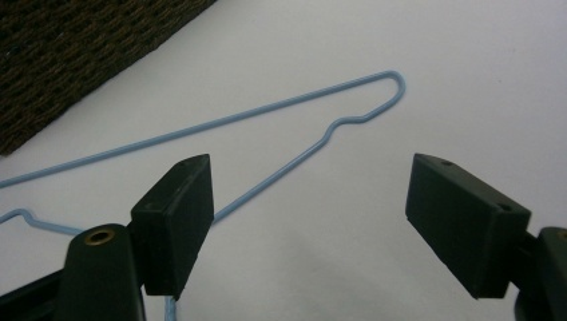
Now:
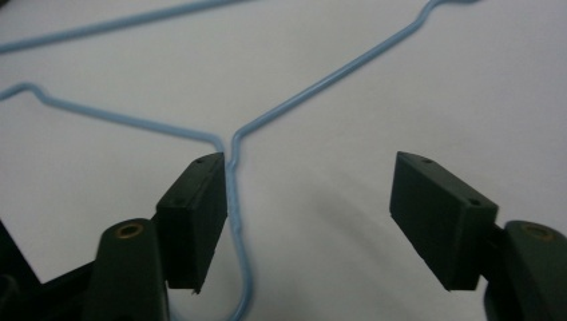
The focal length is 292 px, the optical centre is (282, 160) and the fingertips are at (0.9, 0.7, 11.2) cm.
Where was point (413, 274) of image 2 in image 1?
out of view
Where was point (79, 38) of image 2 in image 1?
[68, 170]
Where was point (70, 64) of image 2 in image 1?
[57, 191]
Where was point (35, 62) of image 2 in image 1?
[29, 192]
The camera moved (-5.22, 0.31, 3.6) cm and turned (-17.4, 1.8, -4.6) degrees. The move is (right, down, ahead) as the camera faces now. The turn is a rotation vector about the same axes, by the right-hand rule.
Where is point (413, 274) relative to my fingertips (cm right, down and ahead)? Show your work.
Same point in image 1: out of view, so can't triangulate
Depth by eye ≈ 13.6 cm
Right of the camera = (x − centre x) × depth ÷ focal length = (413 − 282) × 13.6 ÷ 292 = 6.1 cm
Down from the camera = (y − centre y) × depth ÷ focal length = (274 − 160) × 13.6 ÷ 292 = 5.3 cm
From the fingertips = (right, down, depth) − fingertips = (6.1, 5.3, 13.6) − (0.9, 0.7, 11.2) = (5.2, 4.6, 2.4) cm
Between the fingers? no
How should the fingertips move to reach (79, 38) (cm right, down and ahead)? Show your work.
Same point in image 1: (68, 170)
Lens distortion: small
With the camera's turn undone = (68, 170) rotated by (17.4, -1.8, 4.6) degrees = (47, 59)
Shift in x = 47 − 79 = -32 px
Pixels from centre = 47 − 282 = -235 px
Depth = (focal length × move right − pixels from centre × move ahead) ÷ shift = (292 × (-5.22) − (-235) × 3.6) ÷ (-32) = (-1524.24 − (-846)) ÷ (-32) = -678.24 ÷ (-32) = 21.2 cm
Right of the camera ≈ -15.0 cm
Down from the camera ≈ -8.9 cm
From the fingertips = (right, down, depth) − fingertips = (-15.0, -8.9, 21.2) − (0.9, 0.7, 11.2) = (-15.9, -9.6, 10.0) cm
Between the fingers? no
